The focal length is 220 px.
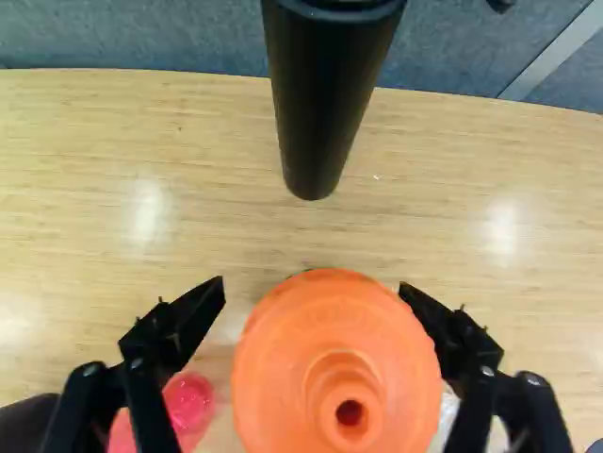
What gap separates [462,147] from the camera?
0.314 m

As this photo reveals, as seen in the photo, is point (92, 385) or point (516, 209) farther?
point (516, 209)

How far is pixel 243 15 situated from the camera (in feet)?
0.897

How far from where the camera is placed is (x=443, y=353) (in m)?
0.121

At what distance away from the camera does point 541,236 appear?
29.0 cm

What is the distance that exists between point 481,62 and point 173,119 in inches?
17.22

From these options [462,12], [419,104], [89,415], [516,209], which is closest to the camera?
[89,415]

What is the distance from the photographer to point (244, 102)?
1.053ft

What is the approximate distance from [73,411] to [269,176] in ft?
0.863

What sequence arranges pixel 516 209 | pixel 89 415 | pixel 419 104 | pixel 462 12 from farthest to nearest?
1. pixel 419 104
2. pixel 516 209
3. pixel 462 12
4. pixel 89 415

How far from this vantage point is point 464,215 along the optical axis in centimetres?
29.3

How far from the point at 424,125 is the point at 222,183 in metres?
0.294

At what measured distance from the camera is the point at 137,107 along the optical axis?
0.316 m

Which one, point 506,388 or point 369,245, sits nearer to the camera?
point 506,388

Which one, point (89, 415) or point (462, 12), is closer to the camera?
point (89, 415)

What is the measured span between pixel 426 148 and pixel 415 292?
0.238 meters

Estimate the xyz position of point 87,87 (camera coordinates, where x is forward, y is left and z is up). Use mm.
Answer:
(321, 327, 219)

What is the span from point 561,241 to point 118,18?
25.67 inches

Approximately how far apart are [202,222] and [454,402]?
14.27 inches

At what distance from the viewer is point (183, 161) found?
29.9cm

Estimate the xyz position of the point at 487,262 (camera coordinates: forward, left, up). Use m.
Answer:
(0.281, -0.225, -0.034)

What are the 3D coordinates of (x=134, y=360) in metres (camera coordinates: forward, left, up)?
(0.101, 0.079, -0.056)

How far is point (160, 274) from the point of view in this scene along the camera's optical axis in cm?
26.8
